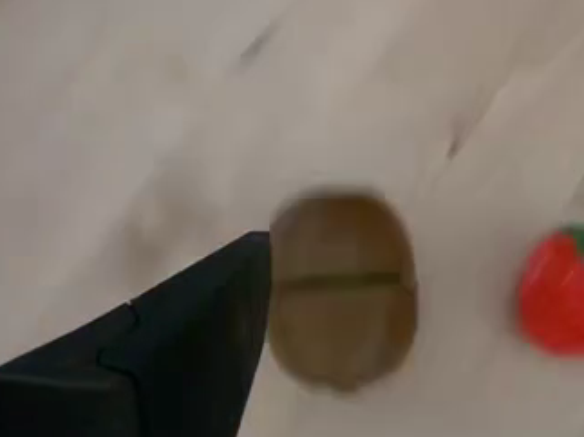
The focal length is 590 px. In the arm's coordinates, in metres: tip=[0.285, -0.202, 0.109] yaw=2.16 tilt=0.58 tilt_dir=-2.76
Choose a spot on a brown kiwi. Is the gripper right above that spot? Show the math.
Brown kiwi: pixel (342, 316)
Where the gripper would land: (362, 268)
Error right in the image ≈ -0.006 m
Error up in the image ≈ -0.015 m
Image right, in the arm's axes = (cos(yaw), sin(yaw)) = (cos(2.16), sin(2.16)) = (-0.556, 0.831)
Image up, in the arm's axes = (-sin(yaw), cos(yaw)) = (-0.831, -0.556)
Move = error right × image right + error up × image up = -0.006 × (-0.556, 0.831) + (-0.015) × (-0.831, -0.556) = (0.016, 0.003) m
Target = tip + move = (0.285, -0.202) + (0.016, 0.003) = (0.301, -0.199) m
Distance to move = √(0.016² + 0.003²) = 0.016 m
Lined up (within 0.02 m)? 0.016 < 0.02, so yes
